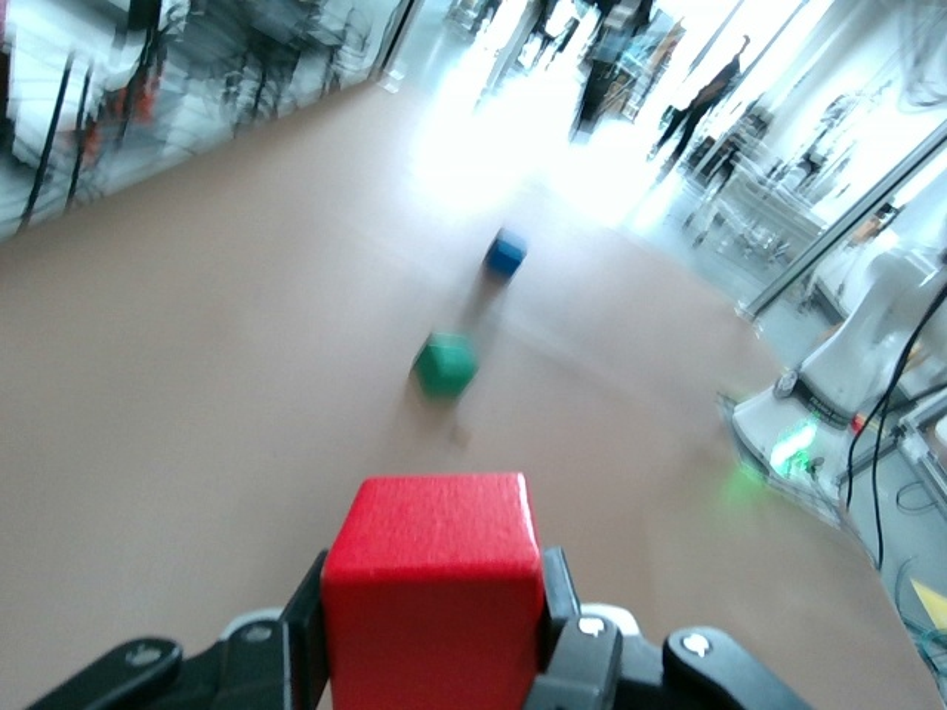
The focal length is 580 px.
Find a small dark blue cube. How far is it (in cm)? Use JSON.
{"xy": [508, 250], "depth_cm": 94.3}
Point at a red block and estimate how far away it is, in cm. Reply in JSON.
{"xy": [432, 576], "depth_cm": 12.3}
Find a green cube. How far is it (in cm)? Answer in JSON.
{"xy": [446, 366], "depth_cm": 63.2}
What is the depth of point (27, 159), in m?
0.585
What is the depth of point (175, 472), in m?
0.440
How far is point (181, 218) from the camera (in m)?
0.655
